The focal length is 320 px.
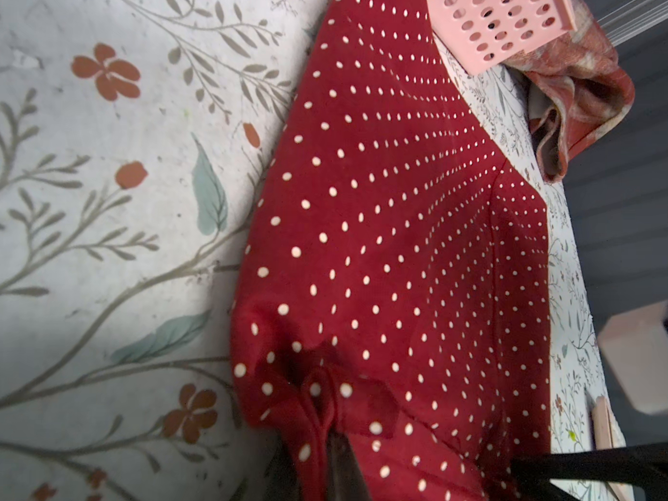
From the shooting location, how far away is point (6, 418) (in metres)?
0.061

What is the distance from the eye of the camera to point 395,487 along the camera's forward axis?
12.3 centimetres

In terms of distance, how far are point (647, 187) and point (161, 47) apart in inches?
28.24

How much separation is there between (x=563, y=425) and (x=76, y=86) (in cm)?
42.8

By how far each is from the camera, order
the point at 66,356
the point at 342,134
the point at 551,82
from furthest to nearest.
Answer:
the point at 551,82
the point at 342,134
the point at 66,356

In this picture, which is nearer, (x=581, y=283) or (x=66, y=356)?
(x=66, y=356)

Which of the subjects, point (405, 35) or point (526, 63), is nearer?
point (405, 35)

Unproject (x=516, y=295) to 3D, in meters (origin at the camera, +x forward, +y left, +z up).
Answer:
(0.267, -0.143, -0.034)

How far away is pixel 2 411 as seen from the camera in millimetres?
61

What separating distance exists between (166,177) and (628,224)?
2.318 feet

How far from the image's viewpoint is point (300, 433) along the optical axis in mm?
79

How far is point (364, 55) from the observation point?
0.179 meters

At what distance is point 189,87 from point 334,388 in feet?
0.341

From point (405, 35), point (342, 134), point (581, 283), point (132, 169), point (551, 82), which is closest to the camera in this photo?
point (132, 169)

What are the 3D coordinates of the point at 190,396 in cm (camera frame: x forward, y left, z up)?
(8.8, 4.1, -3.9)

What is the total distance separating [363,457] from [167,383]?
73 millimetres

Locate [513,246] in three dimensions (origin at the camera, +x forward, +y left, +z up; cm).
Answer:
(28.5, -14.9, 0.2)

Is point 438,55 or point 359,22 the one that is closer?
point 359,22

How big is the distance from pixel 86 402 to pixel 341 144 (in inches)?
4.91

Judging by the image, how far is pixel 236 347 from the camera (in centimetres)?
9.2

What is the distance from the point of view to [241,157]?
120mm

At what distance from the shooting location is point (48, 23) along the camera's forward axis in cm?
8.4

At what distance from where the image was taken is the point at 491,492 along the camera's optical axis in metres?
0.183
